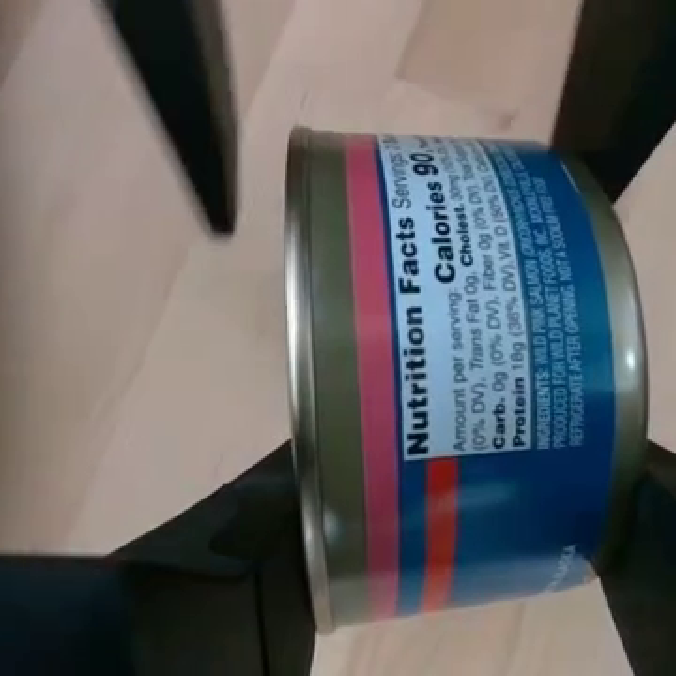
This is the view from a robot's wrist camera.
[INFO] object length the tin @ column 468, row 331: 6.8 centimeters
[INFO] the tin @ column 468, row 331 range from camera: 7.5 centimeters
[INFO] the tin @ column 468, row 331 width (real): 4.6 centimeters
